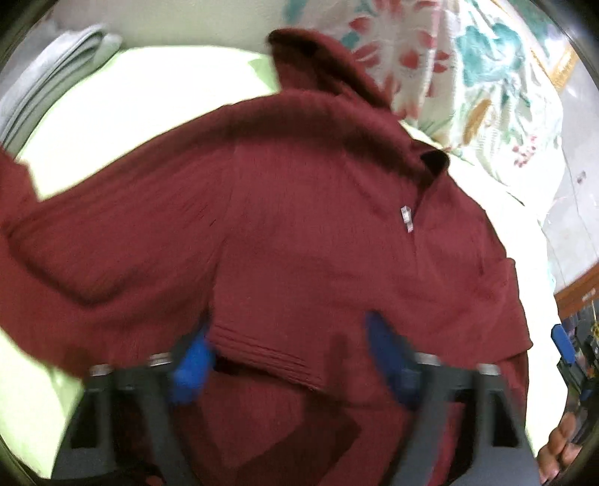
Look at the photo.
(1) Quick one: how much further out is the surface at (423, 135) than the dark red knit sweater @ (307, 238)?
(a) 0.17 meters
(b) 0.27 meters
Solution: a
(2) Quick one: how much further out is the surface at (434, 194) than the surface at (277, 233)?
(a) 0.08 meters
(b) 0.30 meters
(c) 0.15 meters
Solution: a
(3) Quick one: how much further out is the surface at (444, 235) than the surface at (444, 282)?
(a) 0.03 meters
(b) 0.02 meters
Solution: a
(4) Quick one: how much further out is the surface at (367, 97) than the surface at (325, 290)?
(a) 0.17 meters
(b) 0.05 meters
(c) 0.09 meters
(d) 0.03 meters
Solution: c
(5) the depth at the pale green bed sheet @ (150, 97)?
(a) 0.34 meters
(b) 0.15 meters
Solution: b
